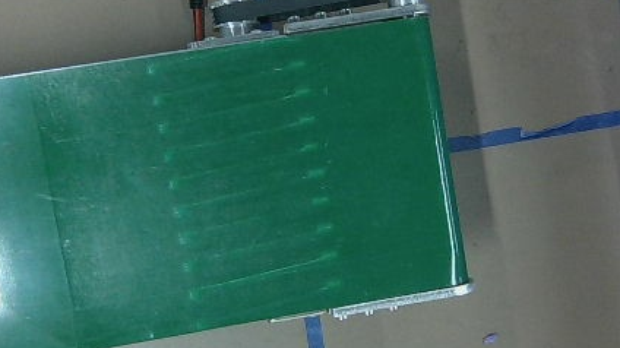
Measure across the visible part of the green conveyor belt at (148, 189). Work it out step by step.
Actual size ≈ 14.6 cm
Endpoints: (129, 61), (171, 334)
Size in the image = √((171 - 129)² + (334 - 61)²) = 276 px
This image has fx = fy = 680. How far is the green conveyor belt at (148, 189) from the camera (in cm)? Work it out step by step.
Depth = focal length × actual size / size in the image = 680 × 14.6 / 276 = 36.0 cm
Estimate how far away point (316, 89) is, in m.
0.36
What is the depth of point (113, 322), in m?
0.36
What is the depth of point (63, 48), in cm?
41.6
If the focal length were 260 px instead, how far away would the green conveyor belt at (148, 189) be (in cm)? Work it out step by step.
Depth = focal length × actual size / size in the image = 260 × 14.6 / 276 = 13.8 cm
